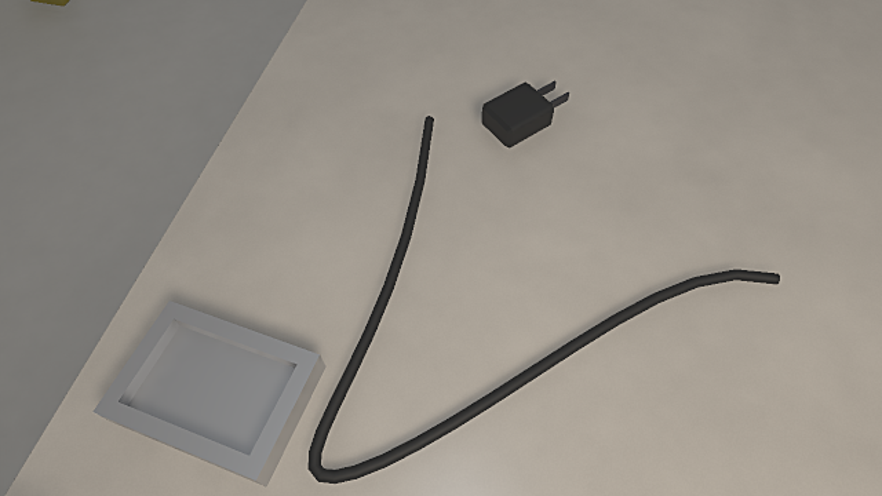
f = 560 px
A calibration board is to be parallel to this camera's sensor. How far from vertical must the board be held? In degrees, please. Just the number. 58
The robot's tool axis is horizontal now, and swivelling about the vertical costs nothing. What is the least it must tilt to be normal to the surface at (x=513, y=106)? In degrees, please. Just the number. 90
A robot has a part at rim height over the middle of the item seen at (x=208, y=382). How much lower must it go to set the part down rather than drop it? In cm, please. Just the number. 0.8
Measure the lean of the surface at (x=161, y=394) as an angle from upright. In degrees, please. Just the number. 90
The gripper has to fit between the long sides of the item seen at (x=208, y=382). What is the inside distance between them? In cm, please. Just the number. 4.3
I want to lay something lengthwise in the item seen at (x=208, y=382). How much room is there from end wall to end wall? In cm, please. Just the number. 6.7
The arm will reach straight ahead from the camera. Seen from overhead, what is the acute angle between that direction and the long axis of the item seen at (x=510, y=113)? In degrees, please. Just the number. 56
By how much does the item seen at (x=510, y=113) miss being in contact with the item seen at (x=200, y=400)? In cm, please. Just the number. 16.9
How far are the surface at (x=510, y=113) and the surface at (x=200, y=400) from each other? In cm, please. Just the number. 23.0
